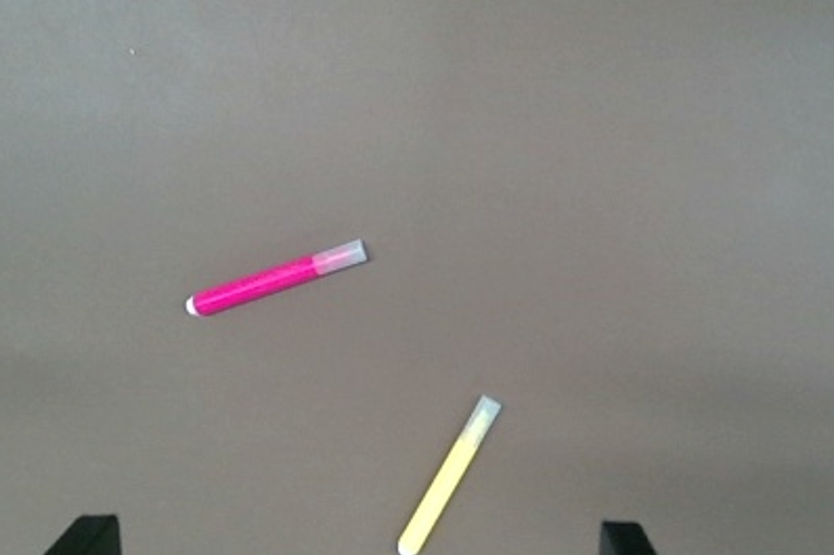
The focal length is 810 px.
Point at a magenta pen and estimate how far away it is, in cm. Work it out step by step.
Pixel: (344, 256)
Endpoints: (187, 309), (364, 249)
Size in pixels = √((364 - 187)² + (309 - 249)²) = 187 px
Actual size ≈ 13.4 cm
Distance from the camera = focal length · actual size / size in pixels = 810 · 13.4 / 187 = 58.0 cm
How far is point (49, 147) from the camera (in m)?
0.580
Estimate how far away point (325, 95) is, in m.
0.568
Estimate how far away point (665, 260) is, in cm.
56.7
